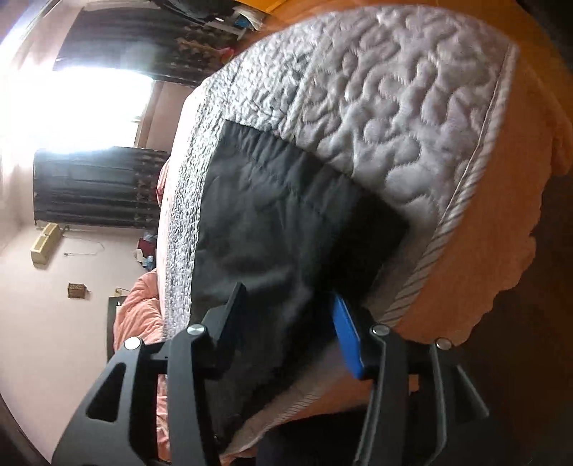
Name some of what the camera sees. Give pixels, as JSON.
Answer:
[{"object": "orange-pink bed skirt", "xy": [494, 233]}, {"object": "bright window", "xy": [72, 104]}]

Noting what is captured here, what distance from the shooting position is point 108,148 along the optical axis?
7.091 feet

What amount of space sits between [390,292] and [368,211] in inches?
1.86

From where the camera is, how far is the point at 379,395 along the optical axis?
4.4 cm

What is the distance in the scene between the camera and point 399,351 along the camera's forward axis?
0.060m

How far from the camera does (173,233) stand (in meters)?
0.765

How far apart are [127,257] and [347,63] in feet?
10.864

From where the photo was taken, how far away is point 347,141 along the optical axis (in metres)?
0.135

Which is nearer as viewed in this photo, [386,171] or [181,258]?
[386,171]

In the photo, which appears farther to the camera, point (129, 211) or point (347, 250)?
point (129, 211)

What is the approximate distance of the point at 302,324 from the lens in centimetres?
13.0

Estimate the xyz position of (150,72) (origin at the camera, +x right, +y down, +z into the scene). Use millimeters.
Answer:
(-1851, -2206, 1929)

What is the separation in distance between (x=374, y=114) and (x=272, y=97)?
0.462 feet

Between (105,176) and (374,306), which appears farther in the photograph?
(105,176)

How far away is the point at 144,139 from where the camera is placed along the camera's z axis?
245.5cm

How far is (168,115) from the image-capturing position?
8.133 ft

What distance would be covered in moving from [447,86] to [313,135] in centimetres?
11.0

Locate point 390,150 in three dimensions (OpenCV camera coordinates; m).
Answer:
(0.060, -0.049, 0.110)
